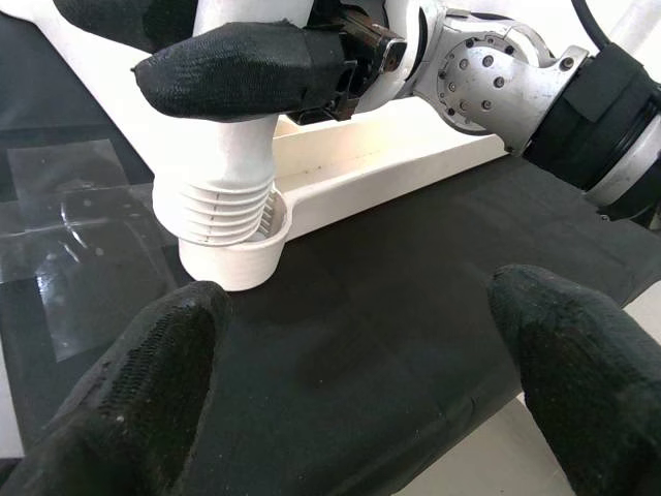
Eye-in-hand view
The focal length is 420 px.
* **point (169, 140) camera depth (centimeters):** 18
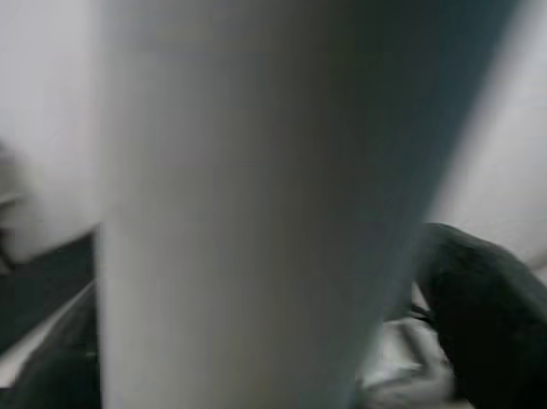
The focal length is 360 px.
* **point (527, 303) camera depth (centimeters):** 6
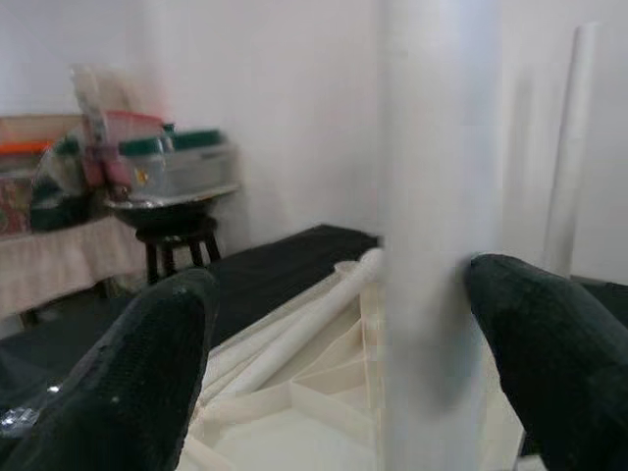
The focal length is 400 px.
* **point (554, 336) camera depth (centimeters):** 7
